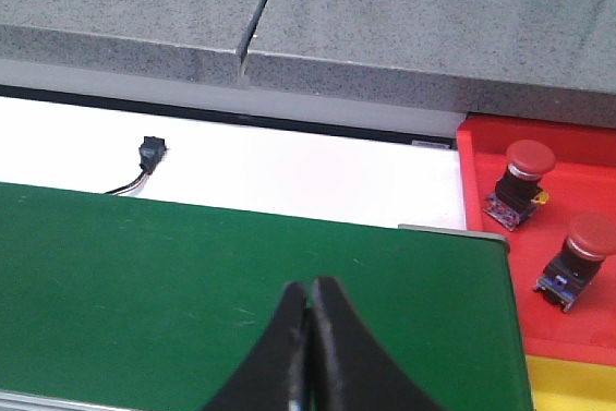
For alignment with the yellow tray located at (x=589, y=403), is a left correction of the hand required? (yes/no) no
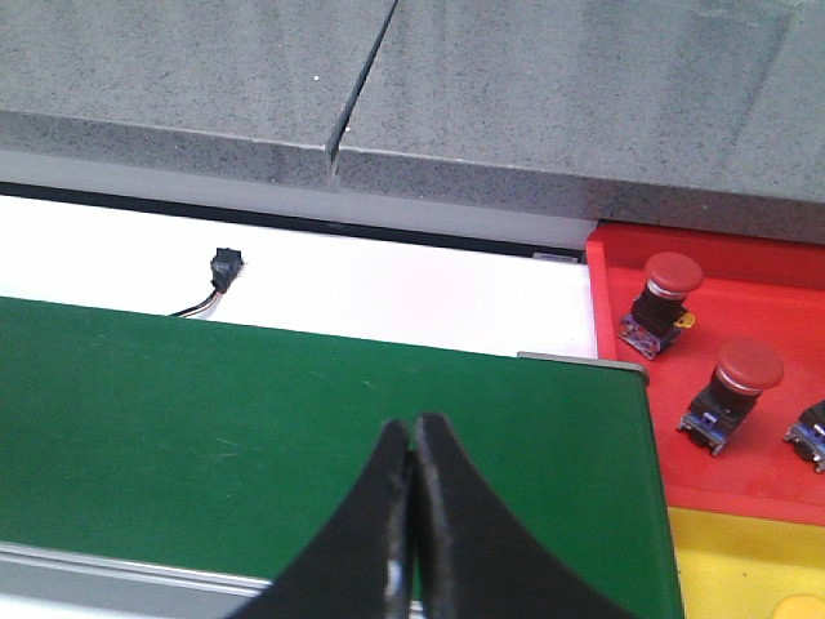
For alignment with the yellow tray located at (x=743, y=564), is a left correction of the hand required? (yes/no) no
